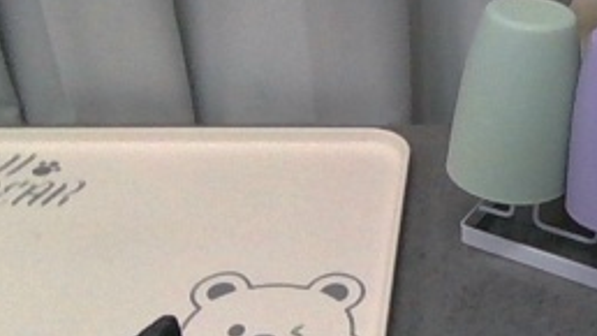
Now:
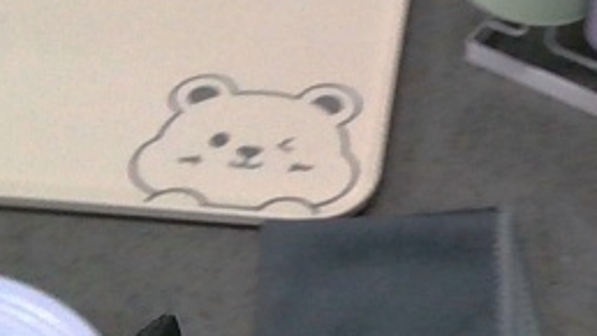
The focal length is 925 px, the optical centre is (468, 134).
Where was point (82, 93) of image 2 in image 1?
[110, 297]
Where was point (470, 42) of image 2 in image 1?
[464, 226]
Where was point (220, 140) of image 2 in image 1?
[237, 331]
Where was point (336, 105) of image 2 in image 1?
[343, 291]
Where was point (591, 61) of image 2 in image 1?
[575, 234]
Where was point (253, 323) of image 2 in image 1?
out of view
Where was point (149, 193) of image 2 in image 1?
out of view
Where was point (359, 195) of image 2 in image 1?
out of view
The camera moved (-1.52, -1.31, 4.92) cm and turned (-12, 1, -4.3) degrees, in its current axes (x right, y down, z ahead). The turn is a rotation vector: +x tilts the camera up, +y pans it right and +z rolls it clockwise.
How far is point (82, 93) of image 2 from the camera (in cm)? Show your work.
Match in image 1: (110, 297)
Lens distortion: small
Corrected for the turn = (110, 297) rotated by (12, -1, 4.3) degrees = (92, 75)
Disparity in y = 75 - 93 = -18 px
Pixels from centre = 75 - 134 = -59 px
Depth = (focal length × move down - pixels from centre × move ahead) / disparity = (925 × (-1.31) - (-59) × 4.92) / (-18) = (-1211.75 - (-290.28)) / (-18) = -921.47 / (-18) = 51.2 cm
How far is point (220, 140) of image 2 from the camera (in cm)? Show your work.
Match in image 1: (237, 331)
Lens distortion: small
Corrected for the turn = (237, 331) rotated by (12, -1, 4.3) degrees = (218, 117)
Disparity in y = 117 - 140 = -23 px
Pixels from centre = 117 - 134 = -17 px
Depth = (focal length × move down - pixels from centre × move ahead) / disparity = (925 × (-1.31) - (-17) × 4.92) / (-23) = (-1211.75 - (-83.64)) / (-23) = -1128.11 / (-23) = 49.0 cm
